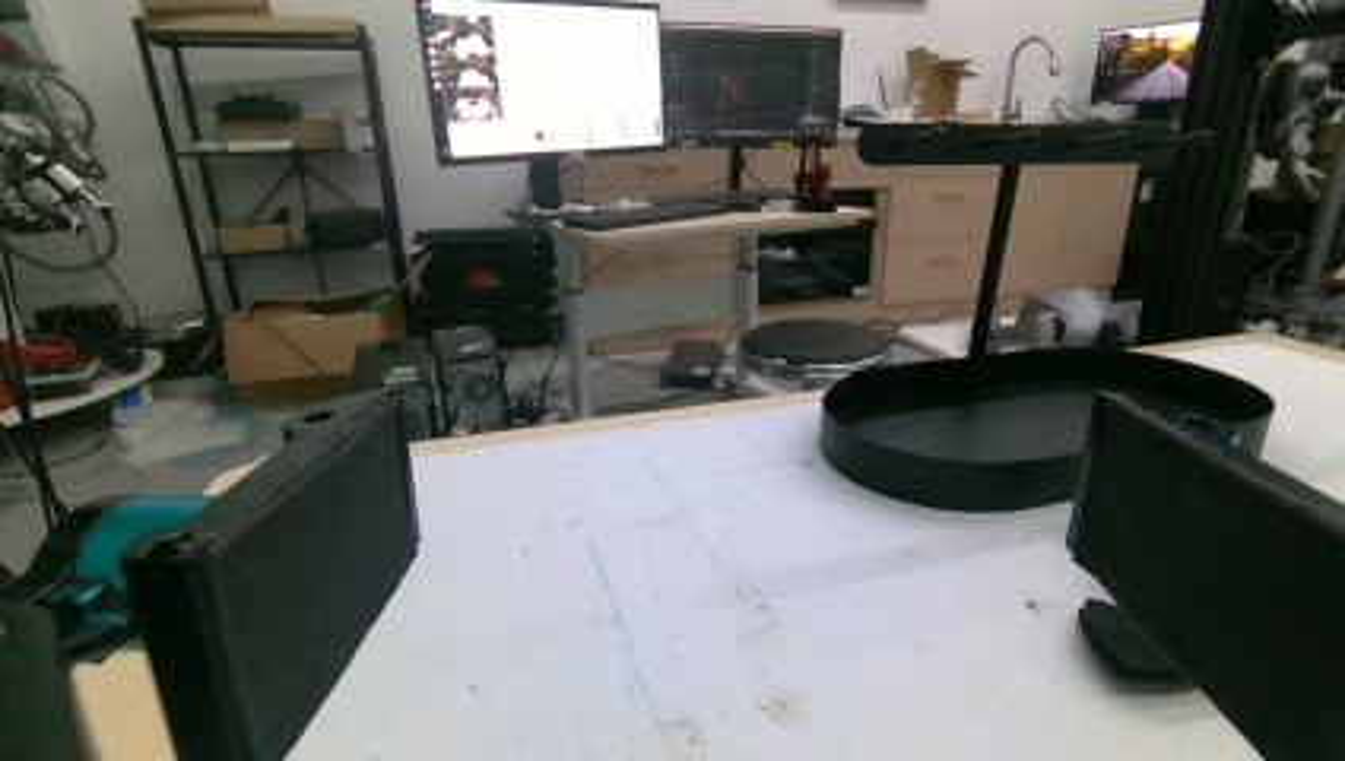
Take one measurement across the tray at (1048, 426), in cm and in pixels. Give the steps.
Real size ≈ 28.2 cm
Edge pixels: (823, 448), (1275, 407)
Size in pixels = sqrt((1275 - 823)^2 + (448 - 407)^2) = 454 px
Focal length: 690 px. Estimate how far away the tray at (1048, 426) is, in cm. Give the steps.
Distance = focal length * real size / size in pixels = 690 * 28.2 / 454 = 42.9 cm
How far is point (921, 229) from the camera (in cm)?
298.1
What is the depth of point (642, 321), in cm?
201.9
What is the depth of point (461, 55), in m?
1.510
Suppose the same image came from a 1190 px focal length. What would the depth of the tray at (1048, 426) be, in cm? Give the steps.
Distance = focal length * real size / size in pixels = 1190 * 28.2 / 454 = 73.9 cm
